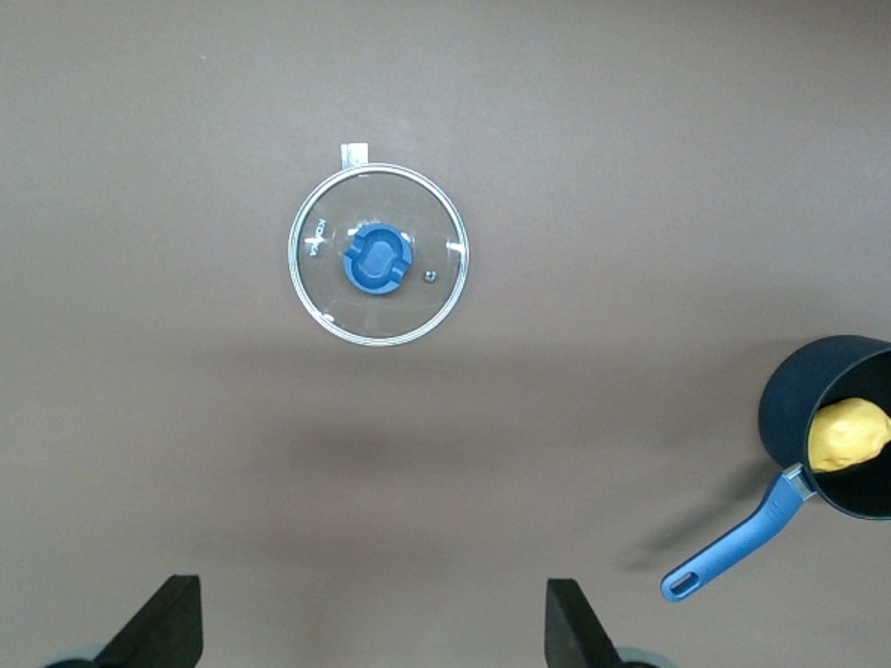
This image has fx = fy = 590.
Prompt: Along the approach direction, how far is the blue knob past the fingertips?
(a) 9.0 centimetres
(b) 37.1 centimetres
(c) 4.5 centimetres
(d) 18.3 centimetres
Response: b

Prompt: Up or down, going by the wrist camera, to point the end effector at the blue knob?
(a) up
(b) down
Response: a

Prompt: For alignment with the blue knob, is a left correction of the hand required?
(a) Yes
(b) No
Response: a

